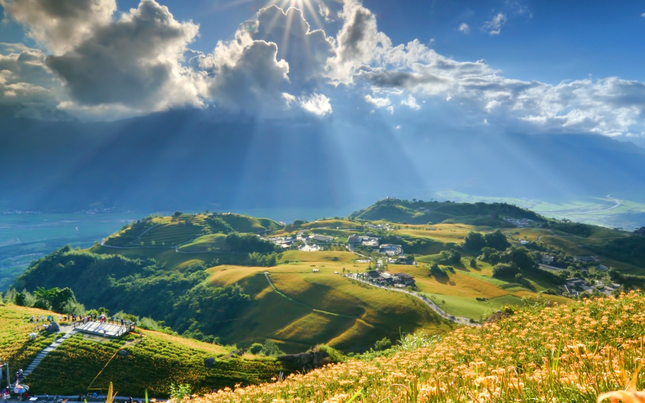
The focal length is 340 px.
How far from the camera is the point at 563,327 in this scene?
1035 cm

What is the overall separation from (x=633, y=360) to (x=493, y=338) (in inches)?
339

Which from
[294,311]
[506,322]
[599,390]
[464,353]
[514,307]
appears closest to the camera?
[599,390]

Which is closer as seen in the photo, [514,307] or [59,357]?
[514,307]

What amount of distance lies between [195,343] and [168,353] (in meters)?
10.8

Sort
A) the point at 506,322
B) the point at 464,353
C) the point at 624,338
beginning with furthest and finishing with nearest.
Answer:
the point at 506,322 → the point at 464,353 → the point at 624,338

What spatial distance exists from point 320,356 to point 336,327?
31506 mm

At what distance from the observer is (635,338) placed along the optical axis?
8.19m

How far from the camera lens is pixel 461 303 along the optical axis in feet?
233

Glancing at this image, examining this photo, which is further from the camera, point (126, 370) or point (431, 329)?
point (431, 329)

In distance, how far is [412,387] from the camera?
14.0 ft

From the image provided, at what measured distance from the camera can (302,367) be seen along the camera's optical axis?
35059 mm

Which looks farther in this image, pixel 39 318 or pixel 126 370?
pixel 39 318

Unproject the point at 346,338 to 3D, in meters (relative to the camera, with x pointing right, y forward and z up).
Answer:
(4.53, 60.79, -25.13)

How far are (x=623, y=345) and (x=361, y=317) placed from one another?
63.9 meters

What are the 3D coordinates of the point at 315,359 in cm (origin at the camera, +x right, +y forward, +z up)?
(-58, 3516, -1669)

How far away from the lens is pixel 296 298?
259 ft

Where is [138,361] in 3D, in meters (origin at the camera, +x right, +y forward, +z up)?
(-19.68, 37.47, -17.55)

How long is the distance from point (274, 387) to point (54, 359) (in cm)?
4170

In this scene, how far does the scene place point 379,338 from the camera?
59657 millimetres

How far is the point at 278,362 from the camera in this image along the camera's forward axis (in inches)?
1437

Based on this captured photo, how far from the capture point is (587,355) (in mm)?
5214

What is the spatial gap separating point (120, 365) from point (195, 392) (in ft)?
34.8
